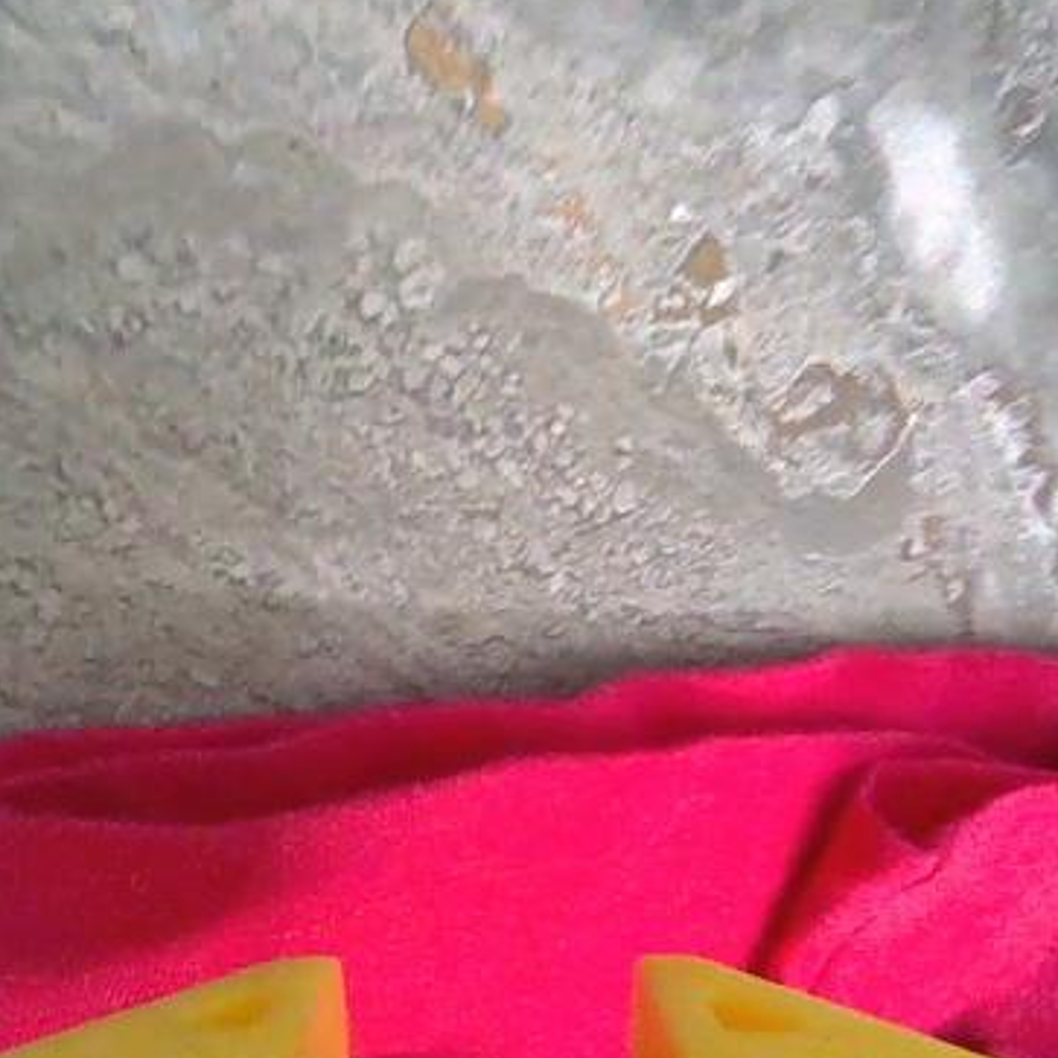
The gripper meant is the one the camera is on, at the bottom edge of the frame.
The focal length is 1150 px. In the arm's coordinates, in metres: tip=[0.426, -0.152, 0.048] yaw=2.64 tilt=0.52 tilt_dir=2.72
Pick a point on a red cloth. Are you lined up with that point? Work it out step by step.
Red cloth: pixel (960, 843)
Where the gripper would land: (361, 857)
Gap right in the picture ≈ 0.076 m
Gap up in the picture ≈ -0.019 m
Picture right, in the arm's axes = (cos(yaw), sin(yaw)) = (cos(2.64), sin(2.64)) = (-0.877, 0.481)
Picture up, in the arm's axes = (-sin(yaw), cos(yaw)) = (-0.481, -0.877)
Move = gap right × picture right + gap up × picture up = 0.076 × (-0.877, 0.481) + (-0.019) × (-0.481, -0.877) = (-0.058, 0.053) m
New position = tip + move = (0.426, -0.152) + (-0.058, 0.053) = (0.368, -0.099) m
Distance to move = √((-0.058)² + 0.053²) = 0.079 m
Lined up (within 0.02 m)? 0.079 ≥ 0.02, so no
